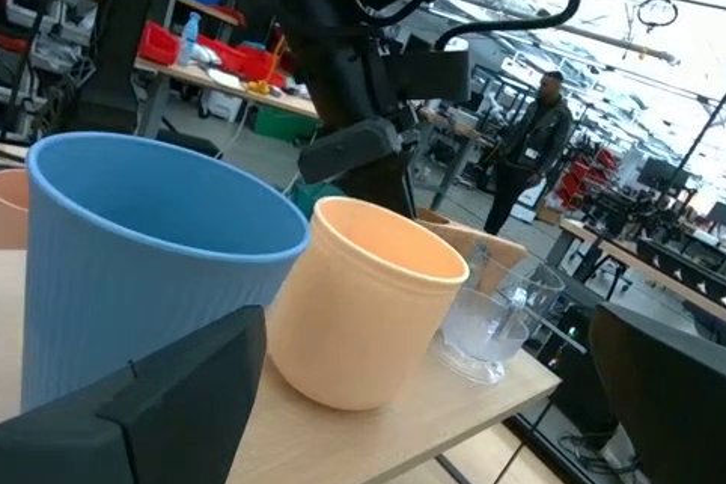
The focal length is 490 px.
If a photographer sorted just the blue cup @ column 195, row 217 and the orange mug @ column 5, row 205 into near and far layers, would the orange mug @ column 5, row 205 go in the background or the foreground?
the background
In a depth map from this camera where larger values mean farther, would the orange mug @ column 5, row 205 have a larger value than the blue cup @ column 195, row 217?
yes
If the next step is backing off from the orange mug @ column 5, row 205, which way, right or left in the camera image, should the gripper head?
right
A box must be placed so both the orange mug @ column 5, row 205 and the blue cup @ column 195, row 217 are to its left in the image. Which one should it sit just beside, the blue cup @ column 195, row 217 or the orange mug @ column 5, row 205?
the blue cup
